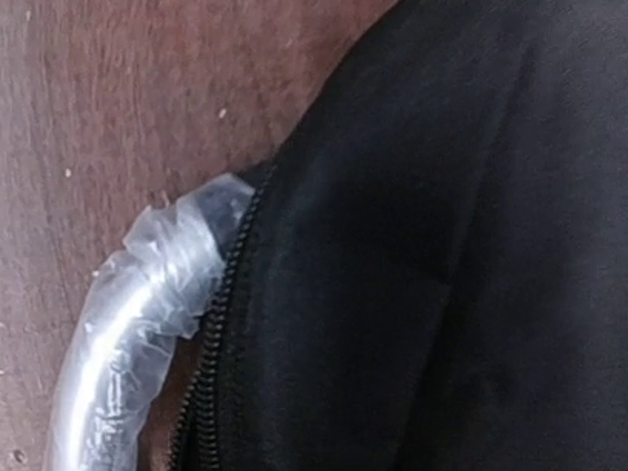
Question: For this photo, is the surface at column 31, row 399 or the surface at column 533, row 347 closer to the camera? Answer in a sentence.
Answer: The surface at column 31, row 399 is nearer.

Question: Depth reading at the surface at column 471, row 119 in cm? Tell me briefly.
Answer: 12.3 cm.

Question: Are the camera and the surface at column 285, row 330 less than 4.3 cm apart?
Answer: Nope

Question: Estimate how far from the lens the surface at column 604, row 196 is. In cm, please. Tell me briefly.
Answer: About 13.2 cm from the camera.

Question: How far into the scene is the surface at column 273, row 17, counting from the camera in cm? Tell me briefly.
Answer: 11.6 cm.

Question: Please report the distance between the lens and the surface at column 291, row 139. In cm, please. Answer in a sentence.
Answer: It's about 11.1 cm away.

